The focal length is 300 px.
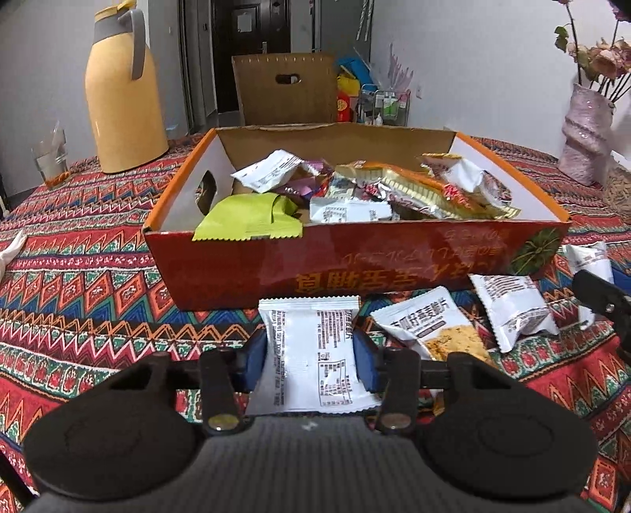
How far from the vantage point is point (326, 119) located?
1061mm

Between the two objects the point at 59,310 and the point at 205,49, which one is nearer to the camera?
the point at 59,310

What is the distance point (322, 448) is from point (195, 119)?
13.143ft

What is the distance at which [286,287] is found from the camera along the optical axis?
0.187m

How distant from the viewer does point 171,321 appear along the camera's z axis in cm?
19.1

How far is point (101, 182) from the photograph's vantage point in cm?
39.4

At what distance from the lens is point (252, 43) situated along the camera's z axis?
3.504 m

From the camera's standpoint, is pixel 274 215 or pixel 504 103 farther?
pixel 504 103

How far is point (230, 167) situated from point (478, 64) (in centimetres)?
129.4

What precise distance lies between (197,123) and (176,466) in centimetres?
409.4

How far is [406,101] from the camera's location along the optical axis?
5.687 feet

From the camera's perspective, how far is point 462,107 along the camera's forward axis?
3.791 feet

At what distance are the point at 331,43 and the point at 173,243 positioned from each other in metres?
2.987

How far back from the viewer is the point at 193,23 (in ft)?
8.555

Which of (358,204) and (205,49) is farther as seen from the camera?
(205,49)

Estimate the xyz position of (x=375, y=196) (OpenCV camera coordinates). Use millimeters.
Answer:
(58, -61, 257)

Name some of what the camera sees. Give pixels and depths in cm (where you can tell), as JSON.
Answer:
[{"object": "red cardboard box", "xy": [355, 261], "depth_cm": 17.6}, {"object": "gold-edged bag", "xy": [426, 190], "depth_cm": 21.8}, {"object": "white snack packet", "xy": [313, 355], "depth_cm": 14.5}, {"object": "glass", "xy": [51, 158]}, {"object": "patterned tablecloth", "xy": [78, 284], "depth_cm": 21.3}]

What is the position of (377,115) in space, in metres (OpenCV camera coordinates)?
(0.452, -1.013, 1.796)
